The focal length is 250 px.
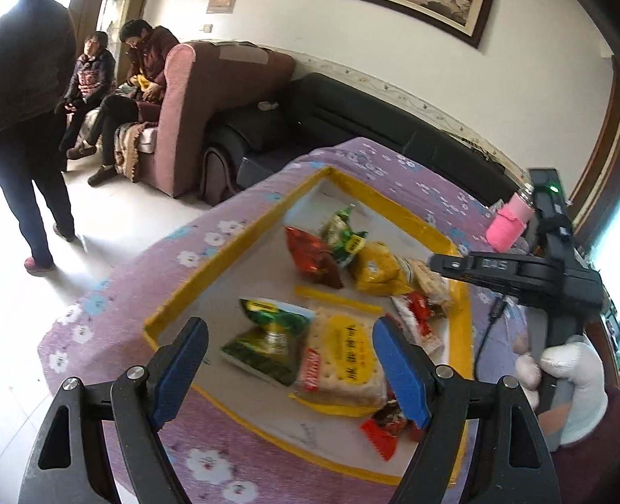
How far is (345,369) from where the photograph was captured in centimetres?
16.1

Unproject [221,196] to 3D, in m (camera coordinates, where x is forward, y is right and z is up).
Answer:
(1.344, -0.491, 0.310)

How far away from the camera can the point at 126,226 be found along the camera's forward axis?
1.088 meters

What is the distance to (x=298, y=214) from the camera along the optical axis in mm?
296

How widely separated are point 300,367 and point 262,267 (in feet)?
0.315

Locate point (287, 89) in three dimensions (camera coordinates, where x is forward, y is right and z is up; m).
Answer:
(1.477, -0.135, 1.105)

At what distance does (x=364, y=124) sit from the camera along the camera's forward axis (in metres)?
1.404

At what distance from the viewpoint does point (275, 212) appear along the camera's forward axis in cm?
23.3

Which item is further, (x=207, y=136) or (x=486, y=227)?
(x=207, y=136)

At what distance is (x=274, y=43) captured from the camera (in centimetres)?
146.9

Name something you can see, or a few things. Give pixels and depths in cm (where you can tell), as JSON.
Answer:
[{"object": "green pack", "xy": [269, 340], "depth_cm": 14.6}, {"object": "small green packet", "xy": [344, 232], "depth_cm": 23.9}, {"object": "cracker pack", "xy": [344, 353], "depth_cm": 17.1}, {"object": "pink sleeve", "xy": [509, 224]}, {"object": "yellow pack", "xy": [377, 269], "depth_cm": 23.6}, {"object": "red-brown pack", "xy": [315, 257], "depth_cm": 19.5}]

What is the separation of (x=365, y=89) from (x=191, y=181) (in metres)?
1.306

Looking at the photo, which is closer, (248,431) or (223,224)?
(248,431)

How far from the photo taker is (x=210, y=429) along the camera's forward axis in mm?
114

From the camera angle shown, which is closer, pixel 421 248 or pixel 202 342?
pixel 202 342

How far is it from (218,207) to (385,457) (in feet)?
0.928

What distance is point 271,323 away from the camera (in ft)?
0.496

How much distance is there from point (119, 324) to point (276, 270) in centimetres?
13.7
